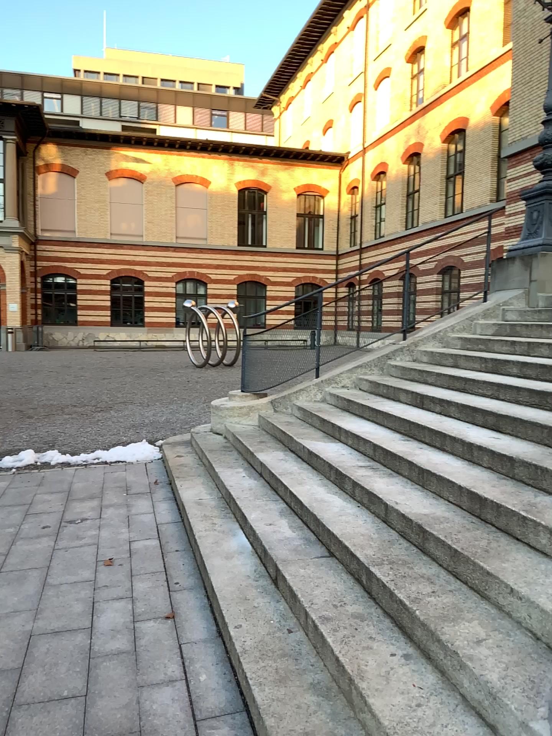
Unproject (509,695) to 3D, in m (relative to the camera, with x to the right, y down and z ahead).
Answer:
(0.73, 1.05, 1.91)

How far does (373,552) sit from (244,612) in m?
0.71

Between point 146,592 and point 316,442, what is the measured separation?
1889 millimetres

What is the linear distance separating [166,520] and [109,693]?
2.09m

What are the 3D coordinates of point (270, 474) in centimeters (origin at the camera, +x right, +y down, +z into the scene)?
(-4, 92, 492)

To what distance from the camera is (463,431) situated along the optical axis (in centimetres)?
401

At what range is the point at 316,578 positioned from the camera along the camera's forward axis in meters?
3.08

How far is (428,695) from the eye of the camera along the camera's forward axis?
7.00 ft

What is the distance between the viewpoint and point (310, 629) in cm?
272

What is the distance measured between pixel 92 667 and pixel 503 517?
2065mm

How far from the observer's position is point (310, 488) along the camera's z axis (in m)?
4.16

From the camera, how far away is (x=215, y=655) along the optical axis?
9.48ft

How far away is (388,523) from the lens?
11.4 ft

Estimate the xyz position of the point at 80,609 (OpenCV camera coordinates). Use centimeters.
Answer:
(-108, 138, 338)

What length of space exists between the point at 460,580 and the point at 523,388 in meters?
2.09

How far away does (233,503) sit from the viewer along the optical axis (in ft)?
15.1

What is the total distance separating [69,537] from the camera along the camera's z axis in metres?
4.44
